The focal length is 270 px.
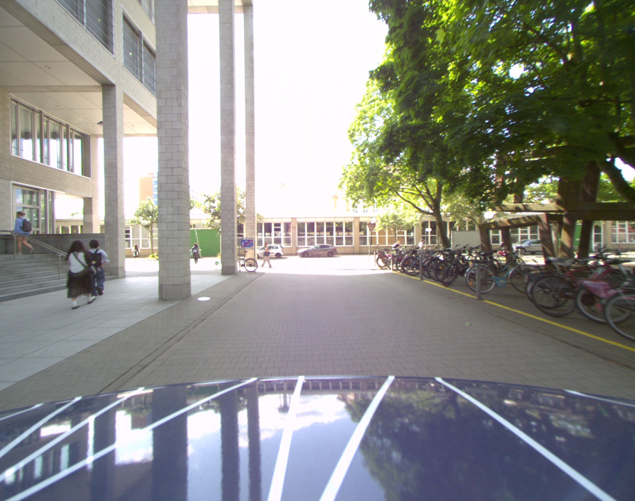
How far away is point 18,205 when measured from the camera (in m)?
12.6

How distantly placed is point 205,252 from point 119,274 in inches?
835

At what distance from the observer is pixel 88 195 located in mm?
16435

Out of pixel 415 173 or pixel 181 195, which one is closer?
pixel 181 195

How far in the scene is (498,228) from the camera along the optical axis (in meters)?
11.1

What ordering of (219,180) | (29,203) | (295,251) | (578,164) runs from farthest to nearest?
(295,251) > (29,203) > (219,180) > (578,164)

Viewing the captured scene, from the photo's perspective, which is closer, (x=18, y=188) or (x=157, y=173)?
(x=157, y=173)

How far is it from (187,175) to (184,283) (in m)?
2.90

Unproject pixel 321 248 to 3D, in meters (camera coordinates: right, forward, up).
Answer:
(0.38, 29.23, 0.25)

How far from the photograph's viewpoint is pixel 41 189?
13.3 metres

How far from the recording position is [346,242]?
34485 millimetres

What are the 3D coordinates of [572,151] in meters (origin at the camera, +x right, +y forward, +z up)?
(4.12, 4.52, 1.61)

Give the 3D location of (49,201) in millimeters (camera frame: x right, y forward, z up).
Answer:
(-15403, 14434, 2834)

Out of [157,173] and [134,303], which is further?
[134,303]

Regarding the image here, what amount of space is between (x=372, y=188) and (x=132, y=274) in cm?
1375

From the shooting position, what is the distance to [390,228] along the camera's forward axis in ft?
111

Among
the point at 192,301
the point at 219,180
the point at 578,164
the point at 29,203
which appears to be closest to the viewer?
the point at 578,164

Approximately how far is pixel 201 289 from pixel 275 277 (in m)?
3.90

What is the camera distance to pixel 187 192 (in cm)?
700

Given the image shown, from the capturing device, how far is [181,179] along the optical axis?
21.6 ft

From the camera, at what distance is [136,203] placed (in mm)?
27400

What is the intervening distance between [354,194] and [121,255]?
13630mm

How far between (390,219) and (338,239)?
22.6 feet
